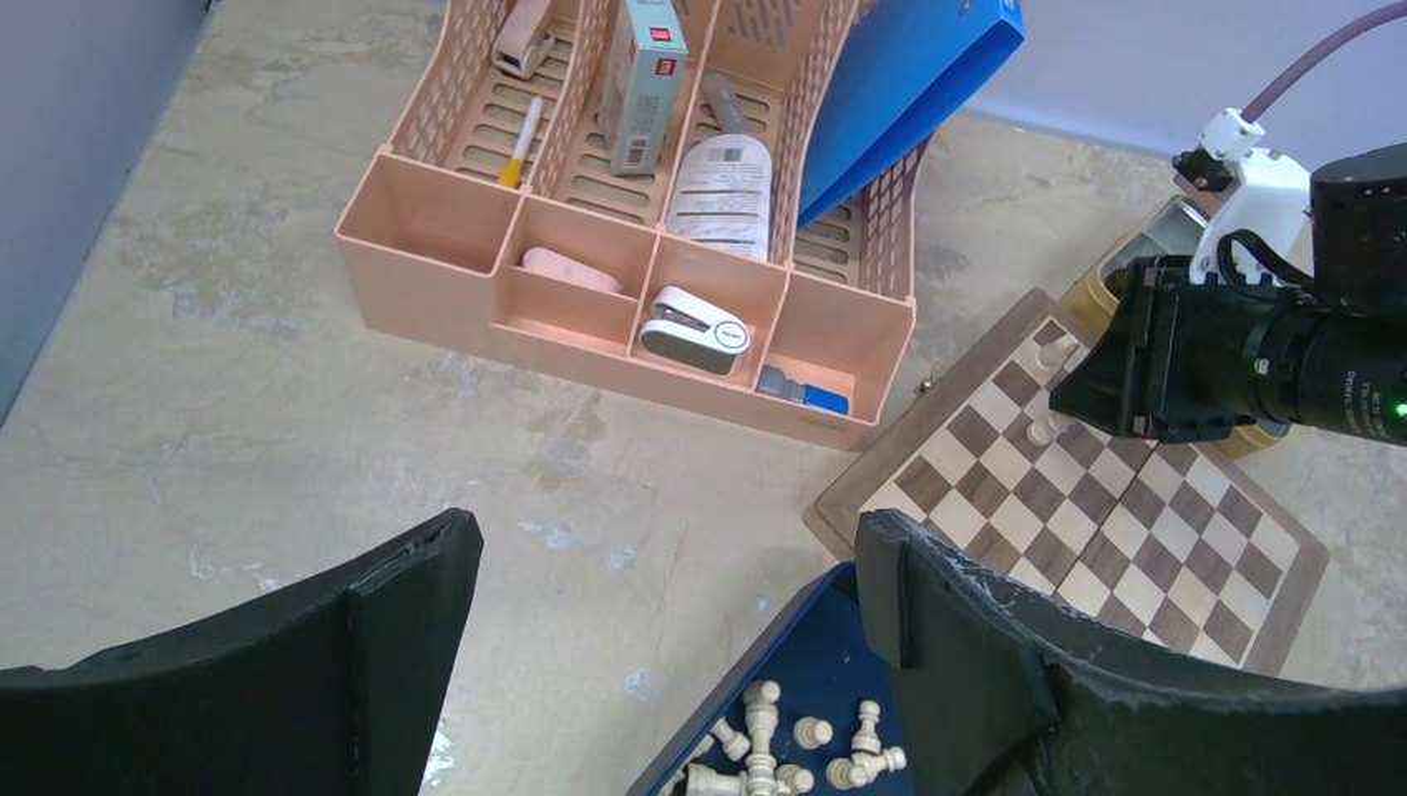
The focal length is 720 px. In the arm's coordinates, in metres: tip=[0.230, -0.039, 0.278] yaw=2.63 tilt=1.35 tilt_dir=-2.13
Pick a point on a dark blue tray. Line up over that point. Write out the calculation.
Dark blue tray: at (808, 654)
Spot straight below the gripper: (577, 692)
Error right in the image ≈ 0.130 m
Error up in the image ≈ 0.025 m
Image right, in the arm's axes = (cos(yaw), sin(yaw)) = (cos(2.63), sin(2.63)) = (-0.872, 0.490)
Image up, in the arm's axes = (-sin(yaw), cos(yaw)) = (-0.490, -0.872)
Move = error right × image right + error up × image up = 0.130 × (-0.872, 0.490) + 0.025 × (-0.490, -0.872) = (-0.126, 0.042) m
Goal = tip + move = (0.230, -0.039) + (-0.126, 0.042) = (0.104, 0.003) m
Distance to move = √((-0.126)² + 0.042²) = 0.133 m
Lined up to begin with (within 0.02 m)? 0.133 ≥ 0.02, so no
